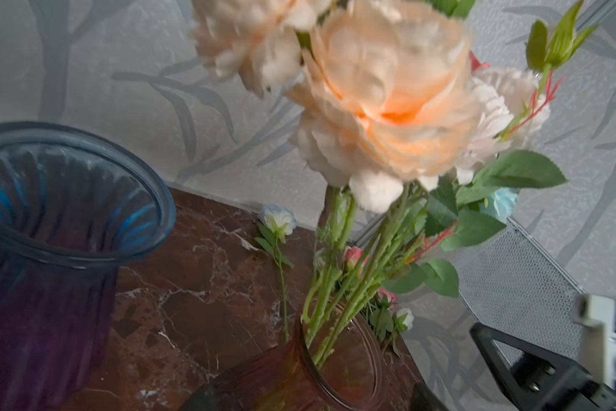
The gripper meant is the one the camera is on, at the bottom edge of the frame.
### What's the remaining forward stroke to the brown vase at (270, 392)?
About 10.1 centimeters.

### How far must the end effector travel sideways and vertically to aim directly at the purple vase at (73, 208)?
Left: 16.7 centimeters and up: 1.8 centimeters.

### How far does the hand have to reach forward to get level with the purple vase at (73, 208)?
About 12.2 centimeters.

